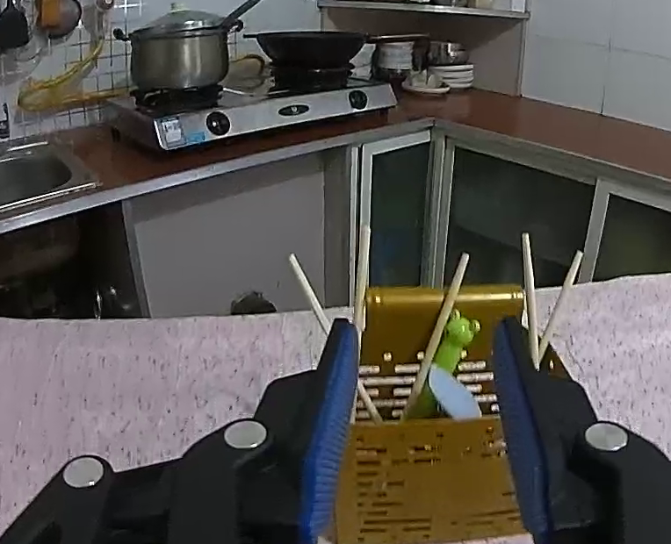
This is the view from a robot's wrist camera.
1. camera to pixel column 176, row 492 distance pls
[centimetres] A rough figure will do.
7
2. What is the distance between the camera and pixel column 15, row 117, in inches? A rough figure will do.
47
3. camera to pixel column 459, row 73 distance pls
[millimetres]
1858
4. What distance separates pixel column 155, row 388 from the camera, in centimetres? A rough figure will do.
49
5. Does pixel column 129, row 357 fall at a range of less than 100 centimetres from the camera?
yes
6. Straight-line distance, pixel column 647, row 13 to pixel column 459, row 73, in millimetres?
725
